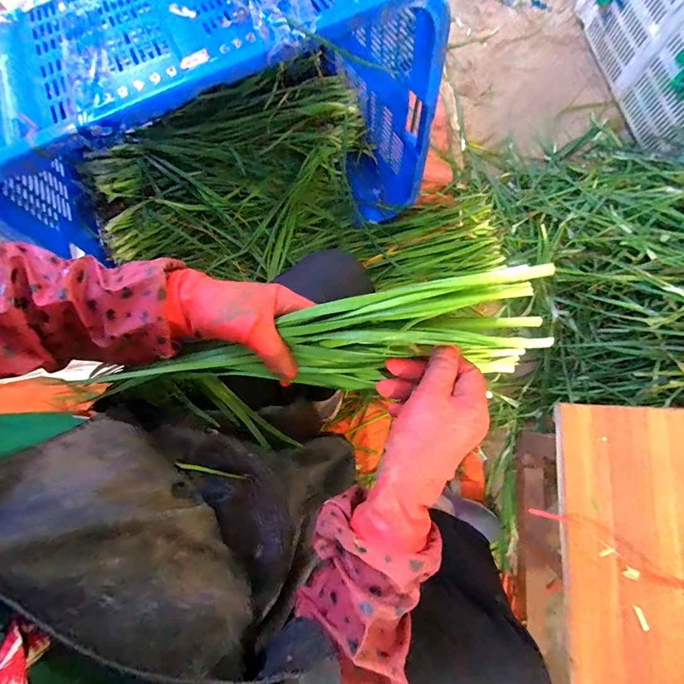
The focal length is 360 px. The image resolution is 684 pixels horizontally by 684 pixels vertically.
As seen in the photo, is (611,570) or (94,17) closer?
(611,570)

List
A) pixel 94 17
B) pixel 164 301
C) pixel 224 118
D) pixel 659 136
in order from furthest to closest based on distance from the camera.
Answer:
pixel 659 136
pixel 224 118
pixel 94 17
pixel 164 301

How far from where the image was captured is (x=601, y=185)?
0.760 meters

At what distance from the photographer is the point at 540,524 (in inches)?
29.01

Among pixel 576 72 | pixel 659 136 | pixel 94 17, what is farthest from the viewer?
pixel 576 72

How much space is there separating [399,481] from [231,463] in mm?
210

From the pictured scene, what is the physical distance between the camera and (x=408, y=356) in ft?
1.050

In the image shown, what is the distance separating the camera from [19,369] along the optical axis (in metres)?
0.290

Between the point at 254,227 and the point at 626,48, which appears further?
the point at 626,48

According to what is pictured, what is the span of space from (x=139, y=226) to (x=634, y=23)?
3.816 ft

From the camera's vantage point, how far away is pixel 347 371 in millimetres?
342

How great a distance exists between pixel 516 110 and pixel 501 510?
0.995 m

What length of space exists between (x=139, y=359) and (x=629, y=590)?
26.59 inches

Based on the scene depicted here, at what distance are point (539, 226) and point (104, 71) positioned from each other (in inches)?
32.91

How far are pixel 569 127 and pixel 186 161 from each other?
950mm

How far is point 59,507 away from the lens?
0.206 meters

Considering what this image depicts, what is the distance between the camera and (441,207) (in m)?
0.853

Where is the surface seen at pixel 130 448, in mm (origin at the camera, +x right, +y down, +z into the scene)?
(-163, 82, 280)

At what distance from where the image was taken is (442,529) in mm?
700

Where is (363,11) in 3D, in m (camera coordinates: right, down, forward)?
(0.026, -0.406, 0.445)

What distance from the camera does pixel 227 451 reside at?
0.395m

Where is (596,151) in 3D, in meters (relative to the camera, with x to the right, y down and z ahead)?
(0.640, -0.477, 0.910)

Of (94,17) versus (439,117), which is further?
(439,117)
